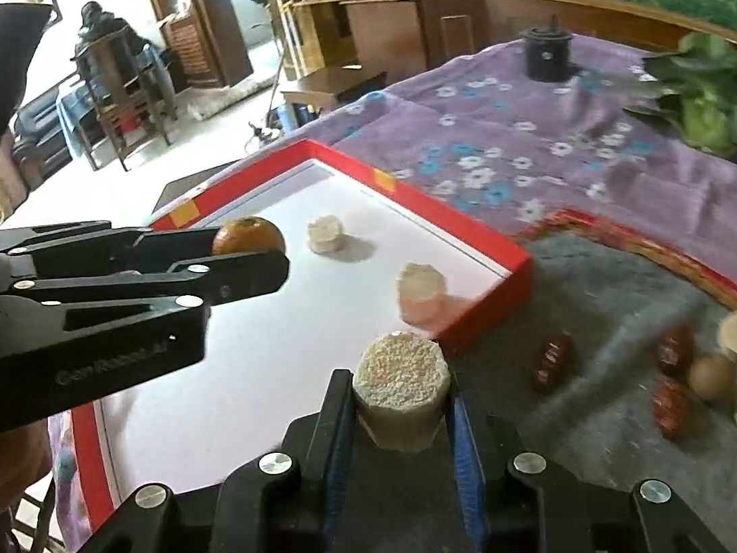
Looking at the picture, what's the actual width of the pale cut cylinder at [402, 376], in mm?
About 25 millimeters
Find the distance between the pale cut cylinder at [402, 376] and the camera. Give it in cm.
About 11.0 centimeters
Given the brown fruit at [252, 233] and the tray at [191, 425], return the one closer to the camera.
The brown fruit
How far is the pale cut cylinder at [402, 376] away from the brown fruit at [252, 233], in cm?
About 10.0 centimeters
